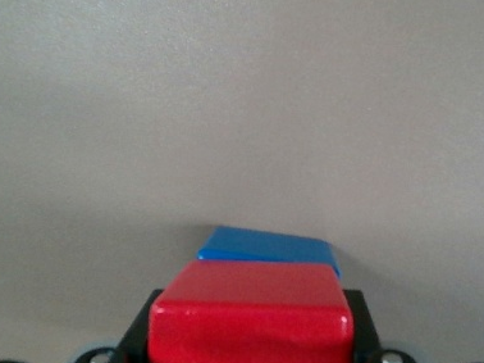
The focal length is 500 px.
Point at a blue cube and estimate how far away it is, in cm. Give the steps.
Position in the image: (268, 248)
Edge pixels: (207, 242), (336, 260)
Size in pixels = sqrt((336 - 207)^2 + (260 - 242)^2) = 130 px
Real size: about 5.2 cm
Depth = focal length * real size / size in pixels = 500 * 5.2 / 130 = 20.0 cm
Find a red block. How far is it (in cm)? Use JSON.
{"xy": [249, 354], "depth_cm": 12.2}
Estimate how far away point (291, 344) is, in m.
0.12
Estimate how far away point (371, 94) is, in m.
0.22
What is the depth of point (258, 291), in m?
0.13
